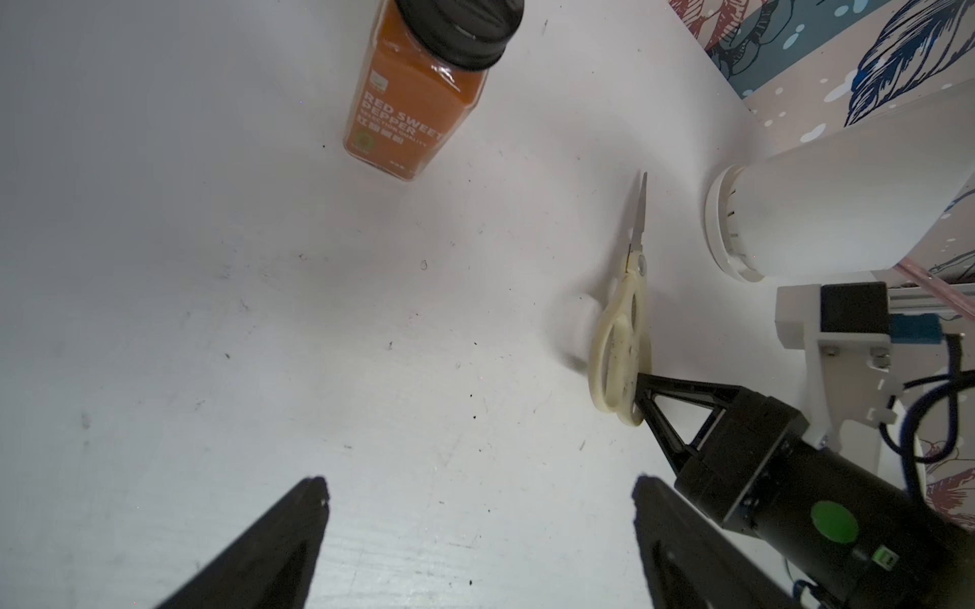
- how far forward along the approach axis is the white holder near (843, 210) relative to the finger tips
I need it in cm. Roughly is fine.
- about 21 centimeters
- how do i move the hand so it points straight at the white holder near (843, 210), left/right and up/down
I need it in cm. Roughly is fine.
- 28 centimeters right, 2 centimeters up
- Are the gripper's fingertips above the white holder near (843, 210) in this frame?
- no
